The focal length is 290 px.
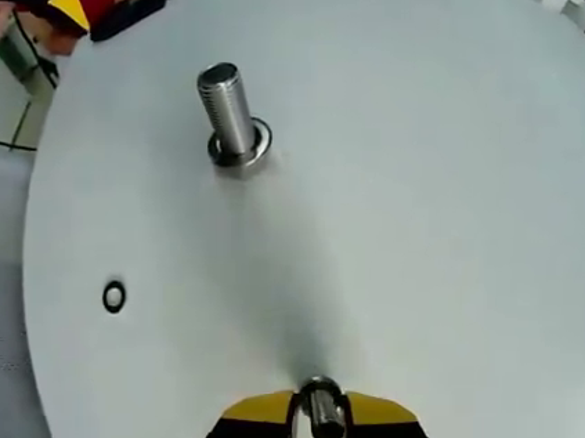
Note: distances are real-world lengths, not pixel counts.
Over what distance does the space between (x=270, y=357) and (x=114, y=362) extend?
0.093 metres

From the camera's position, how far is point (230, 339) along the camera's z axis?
13.3 centimetres

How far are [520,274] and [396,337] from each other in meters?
0.092

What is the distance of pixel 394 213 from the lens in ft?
0.508

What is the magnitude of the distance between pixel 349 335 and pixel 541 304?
0.417 feet

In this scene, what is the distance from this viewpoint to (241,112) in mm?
130

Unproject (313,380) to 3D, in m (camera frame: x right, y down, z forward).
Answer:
(0.009, 0.075, 0.122)

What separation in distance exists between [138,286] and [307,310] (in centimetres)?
9.5

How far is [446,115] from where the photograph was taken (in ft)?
0.611

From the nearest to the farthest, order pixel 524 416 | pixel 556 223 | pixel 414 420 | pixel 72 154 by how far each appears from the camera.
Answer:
pixel 414 420 < pixel 524 416 < pixel 556 223 < pixel 72 154

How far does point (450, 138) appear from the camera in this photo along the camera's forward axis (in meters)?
0.177

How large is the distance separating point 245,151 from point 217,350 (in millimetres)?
103

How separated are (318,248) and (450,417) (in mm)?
115

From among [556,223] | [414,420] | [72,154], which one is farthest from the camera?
[72,154]

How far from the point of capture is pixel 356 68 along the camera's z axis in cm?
20.8

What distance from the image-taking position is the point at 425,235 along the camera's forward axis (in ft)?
0.489

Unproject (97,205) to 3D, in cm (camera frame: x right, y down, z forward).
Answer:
(-13.5, -1.5, 17.2)

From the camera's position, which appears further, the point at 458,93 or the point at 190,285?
the point at 458,93

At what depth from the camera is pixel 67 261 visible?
157 millimetres

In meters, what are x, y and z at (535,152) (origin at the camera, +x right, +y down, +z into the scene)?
(0.194, -0.065, 0.174)

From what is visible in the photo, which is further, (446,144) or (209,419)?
(446,144)

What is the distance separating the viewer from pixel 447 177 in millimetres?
164
